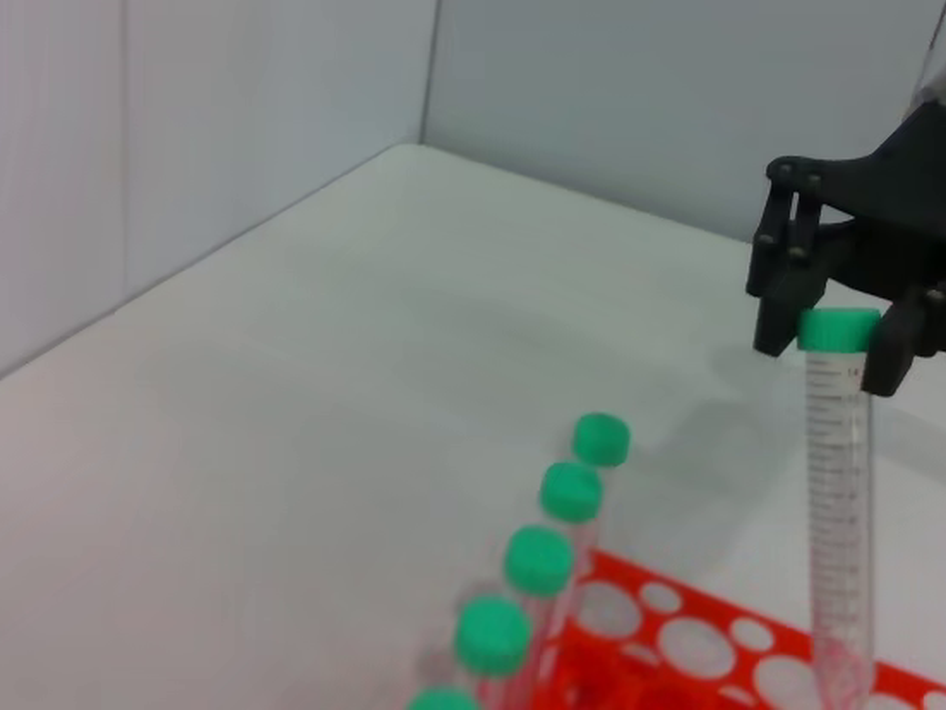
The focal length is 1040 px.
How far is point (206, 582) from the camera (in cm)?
42.9
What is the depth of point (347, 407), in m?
0.553
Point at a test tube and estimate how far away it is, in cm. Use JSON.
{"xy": [492, 640], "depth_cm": 27.8}
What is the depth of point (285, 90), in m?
0.692
